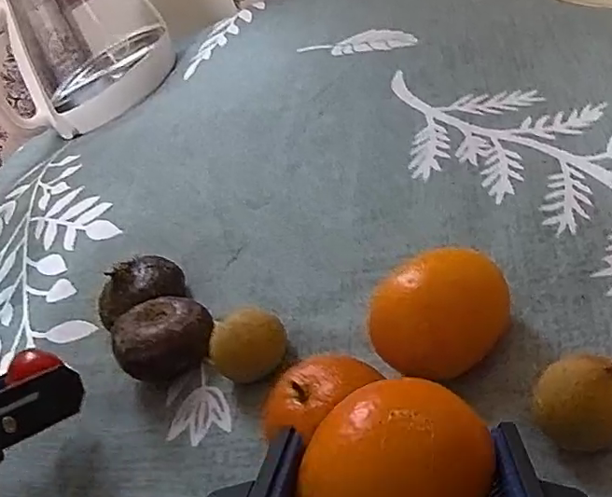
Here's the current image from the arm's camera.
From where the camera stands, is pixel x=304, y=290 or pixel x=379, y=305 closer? Pixel x=379, y=305, I think.
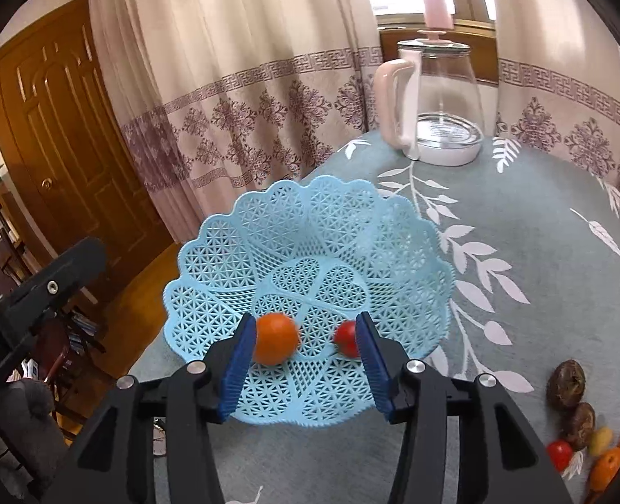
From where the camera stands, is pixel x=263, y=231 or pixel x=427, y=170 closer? Pixel x=263, y=231, I think.
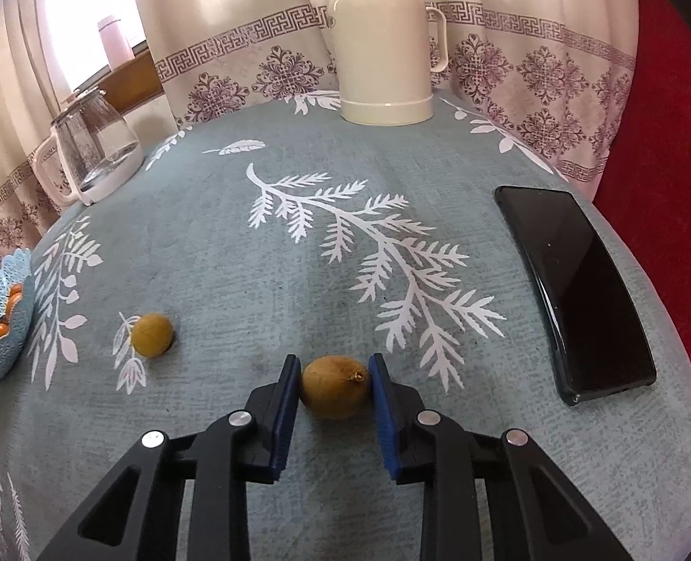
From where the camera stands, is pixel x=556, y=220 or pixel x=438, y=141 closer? Pixel x=556, y=220, I think.
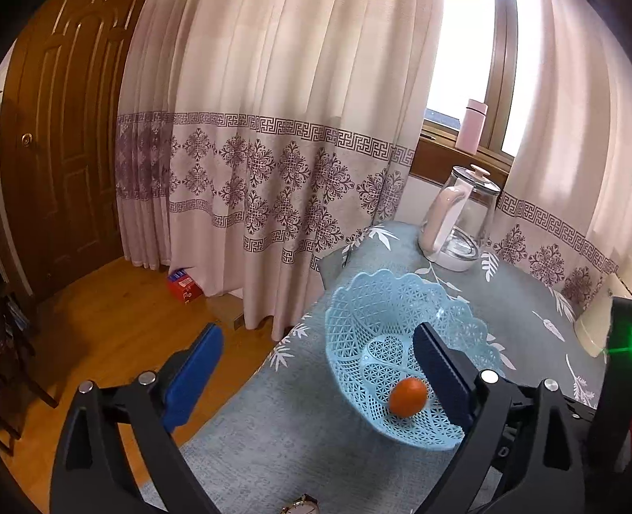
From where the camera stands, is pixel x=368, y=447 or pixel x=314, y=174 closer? Pixel x=368, y=447, I think.
